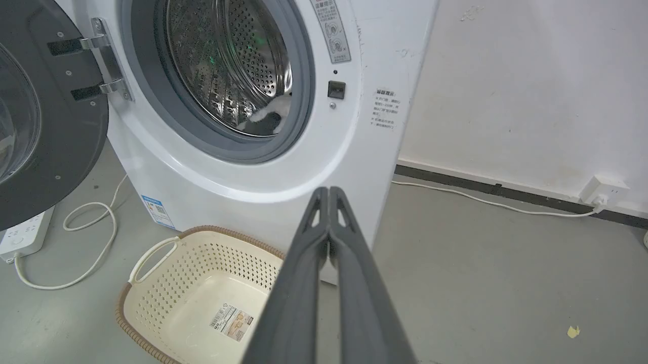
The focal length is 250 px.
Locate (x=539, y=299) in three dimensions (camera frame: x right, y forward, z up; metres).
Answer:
(0.549, 0.595, -0.302)

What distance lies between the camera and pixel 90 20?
15.27 inches

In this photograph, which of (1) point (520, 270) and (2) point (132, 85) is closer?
(2) point (132, 85)

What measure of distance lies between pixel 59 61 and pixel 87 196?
2.168ft

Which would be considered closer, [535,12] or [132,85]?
[132,85]

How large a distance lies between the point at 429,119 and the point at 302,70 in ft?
2.054

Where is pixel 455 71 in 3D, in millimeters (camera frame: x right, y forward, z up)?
(391, 713, 319)

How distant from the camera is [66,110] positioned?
0.395 meters

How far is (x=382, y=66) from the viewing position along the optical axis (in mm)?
275

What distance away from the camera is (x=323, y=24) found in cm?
28.7

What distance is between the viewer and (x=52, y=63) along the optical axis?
0.357m

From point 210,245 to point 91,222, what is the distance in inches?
19.05

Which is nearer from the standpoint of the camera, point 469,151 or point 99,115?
point 99,115

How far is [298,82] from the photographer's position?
1.096ft

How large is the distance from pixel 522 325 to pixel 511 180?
47.6 centimetres

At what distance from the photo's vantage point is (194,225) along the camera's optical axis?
63.5 cm

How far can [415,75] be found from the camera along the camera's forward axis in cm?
26.9
